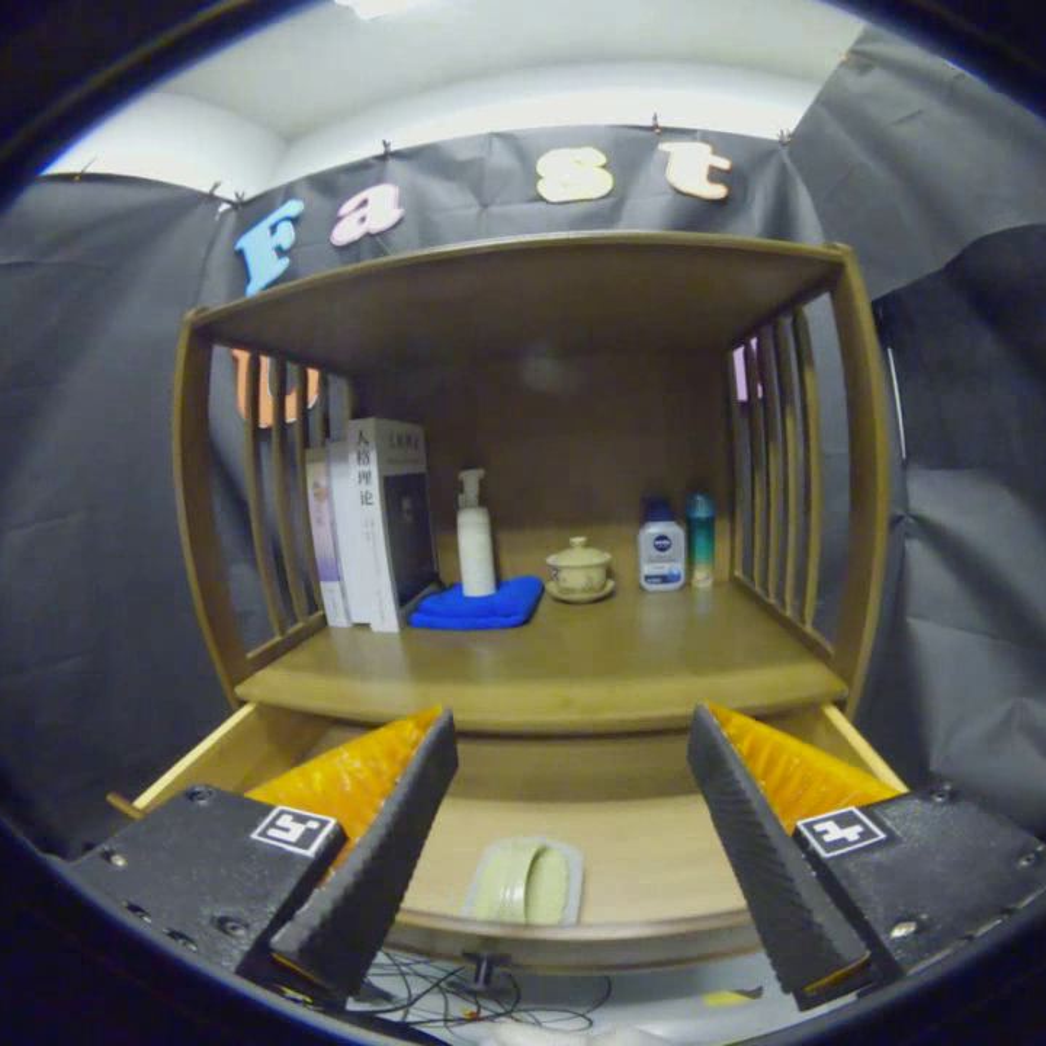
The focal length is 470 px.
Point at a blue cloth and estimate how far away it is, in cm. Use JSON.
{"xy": [456, 612], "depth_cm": 50.4}
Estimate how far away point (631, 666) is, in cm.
39.4
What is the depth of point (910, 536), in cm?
78.4
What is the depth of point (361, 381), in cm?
58.0
